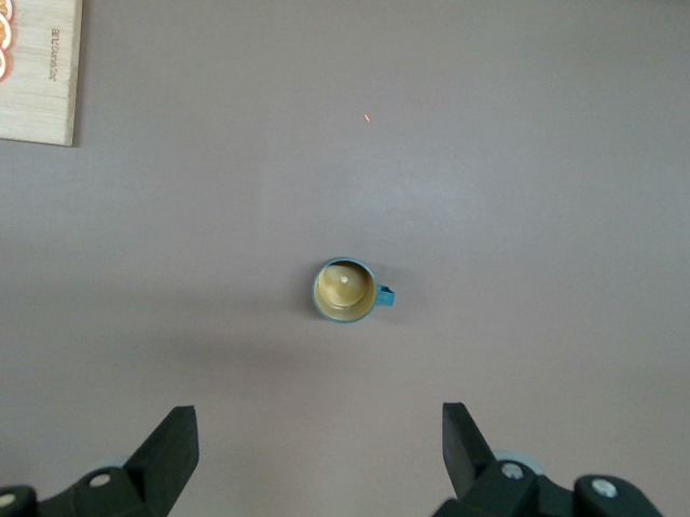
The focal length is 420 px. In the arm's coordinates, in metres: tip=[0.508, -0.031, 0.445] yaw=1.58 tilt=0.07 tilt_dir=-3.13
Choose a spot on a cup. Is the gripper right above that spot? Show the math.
Cup: pixel (345, 291)
Where the gripper would land: (337, 286)
Error right in the image: about 0.011 m
Error up in the image: about -0.007 m
Image right, in the arm's axes = (cos(yaw), sin(yaw)) = (cos(1.58), sin(1.58)) = (-0.009, 1.000)
Image up, in the arm's axes = (-sin(yaw), cos(yaw)) = (-1.000, -0.009)
Move = error right * image right + error up * image up = 0.011 * (-0.009, 1.000) + (-0.007) * (-1.000, -0.009) = (0.007, 0.011) m
New position = tip + move = (0.508, -0.031) + (0.007, 0.011) = (0.515, -0.020) m
Distance to move = sqrt(0.007^2 + 0.011^2) = 0.013 m
Lined up (within 0.02 m)? 0.013 < 0.02, so yes
